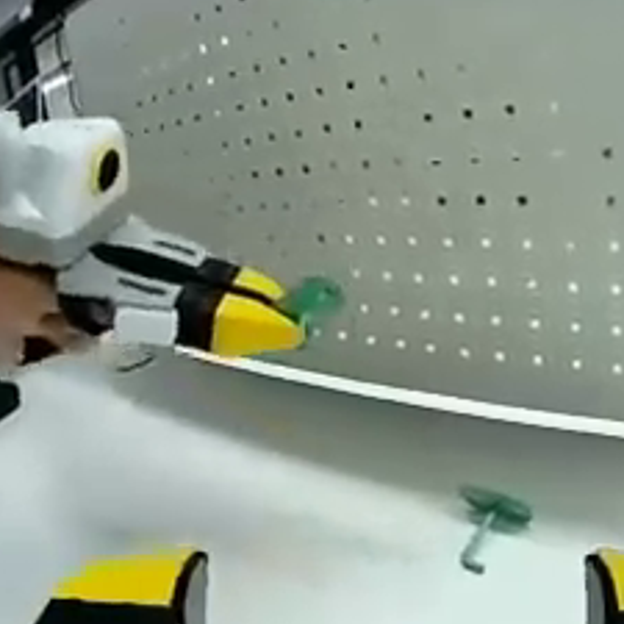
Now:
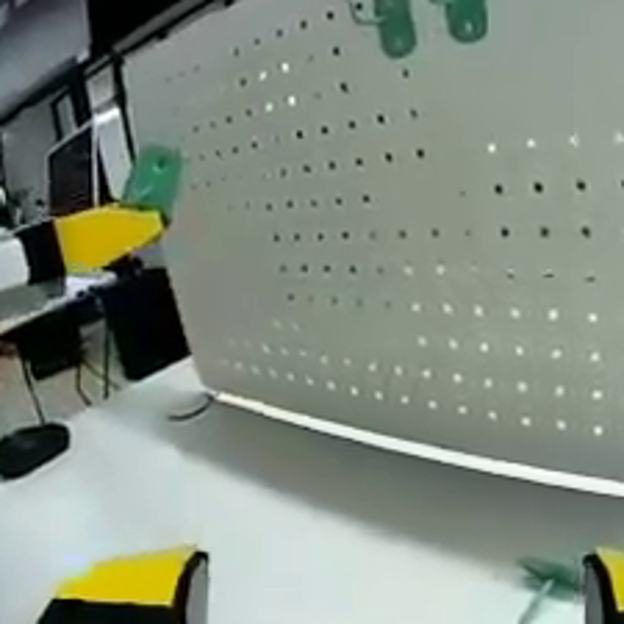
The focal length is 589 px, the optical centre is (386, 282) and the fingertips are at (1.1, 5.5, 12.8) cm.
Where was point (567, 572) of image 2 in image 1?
[509, 504]
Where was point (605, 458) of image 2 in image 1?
[547, 389]
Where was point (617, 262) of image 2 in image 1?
[547, 186]
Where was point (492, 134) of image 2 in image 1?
[421, 63]
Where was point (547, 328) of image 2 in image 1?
[481, 256]
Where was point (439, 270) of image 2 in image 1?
[371, 201]
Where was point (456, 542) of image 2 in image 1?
[399, 477]
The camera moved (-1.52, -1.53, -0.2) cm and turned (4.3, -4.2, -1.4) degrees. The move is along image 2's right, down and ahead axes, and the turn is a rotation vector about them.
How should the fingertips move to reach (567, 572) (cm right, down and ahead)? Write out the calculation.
Same point in image 1: (509, 504)
Lens distortion: too large to triangulate
Depth by eye ≈ 28.4 cm
Right of the camera ≈ 9.9 cm
Down from the camera ≈ 15.9 cm
Offset = (right, down, depth) − fingertips = (9.9, 15.9, 28.4) − (1.1, 5.5, 12.8) = (8.8, 10.4, 15.6) cm
Would closing now pinch that exact spot? no
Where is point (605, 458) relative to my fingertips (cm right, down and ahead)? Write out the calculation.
Same point in image 1: (547, 389)
Lens distortion: too large to triangulate
Depth by eye ≈ 35.3 cm
Right of the camera ≈ 14.3 cm
Down from the camera ≈ 11.5 cm
Offset = (right, down, depth) − fingertips = (14.3, 11.5, 35.3) − (1.1, 5.5, 12.8) = (13.2, 6.0, 22.5) cm
Would closing now pinch that exact spot? no
